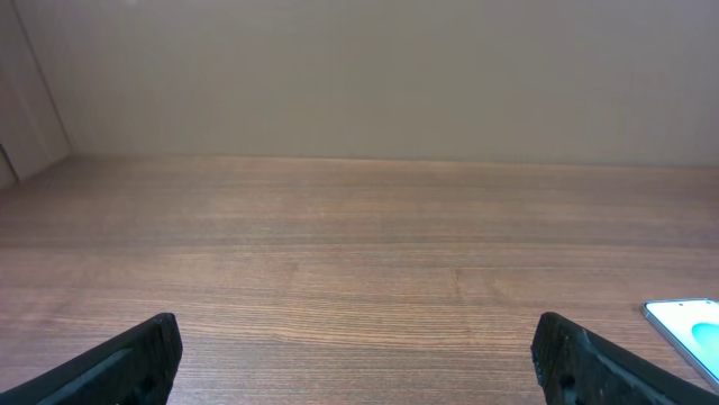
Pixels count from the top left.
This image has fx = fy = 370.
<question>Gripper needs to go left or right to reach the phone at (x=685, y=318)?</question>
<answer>Right, that's it.</answer>
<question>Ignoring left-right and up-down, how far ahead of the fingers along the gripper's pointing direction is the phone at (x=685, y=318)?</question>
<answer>It's 16.5 centimetres.</answer>
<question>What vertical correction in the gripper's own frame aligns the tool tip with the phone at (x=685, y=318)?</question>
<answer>Go 15.4 centimetres down.</answer>
